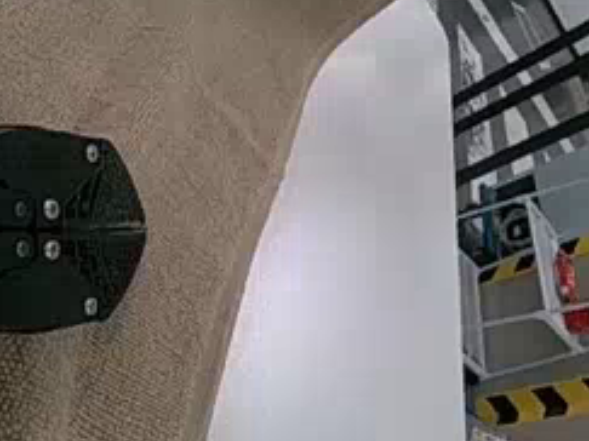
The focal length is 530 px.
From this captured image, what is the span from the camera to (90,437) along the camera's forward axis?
184 millimetres

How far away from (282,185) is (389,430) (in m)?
0.16

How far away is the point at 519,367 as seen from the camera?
202.7 cm

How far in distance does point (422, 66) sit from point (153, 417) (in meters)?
0.50

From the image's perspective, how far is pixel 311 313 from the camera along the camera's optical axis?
297 millimetres

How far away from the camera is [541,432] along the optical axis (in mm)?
2088

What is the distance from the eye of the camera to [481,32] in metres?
4.92

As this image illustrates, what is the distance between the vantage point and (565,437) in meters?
2.08

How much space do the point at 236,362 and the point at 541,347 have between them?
2.08 metres

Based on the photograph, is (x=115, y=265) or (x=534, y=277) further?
(x=534, y=277)

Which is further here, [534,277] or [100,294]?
[534,277]

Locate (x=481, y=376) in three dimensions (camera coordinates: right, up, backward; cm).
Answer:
(76.5, -64.1, -210.7)

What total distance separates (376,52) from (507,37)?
20.480 feet

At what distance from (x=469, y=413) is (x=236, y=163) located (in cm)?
192.4

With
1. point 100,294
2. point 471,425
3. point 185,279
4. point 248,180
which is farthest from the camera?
point 471,425

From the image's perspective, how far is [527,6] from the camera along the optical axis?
821.5 centimetres

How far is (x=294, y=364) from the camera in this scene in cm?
27.3

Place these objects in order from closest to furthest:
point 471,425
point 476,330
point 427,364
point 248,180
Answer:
1. point 248,180
2. point 427,364
3. point 471,425
4. point 476,330

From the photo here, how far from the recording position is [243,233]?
0.891 ft

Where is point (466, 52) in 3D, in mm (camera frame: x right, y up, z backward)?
(1395, 1363, -4197)

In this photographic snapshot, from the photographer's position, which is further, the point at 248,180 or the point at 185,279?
the point at 248,180

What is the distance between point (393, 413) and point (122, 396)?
0.18m

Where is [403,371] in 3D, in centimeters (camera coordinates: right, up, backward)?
(7.2, -9.9, -34.0)
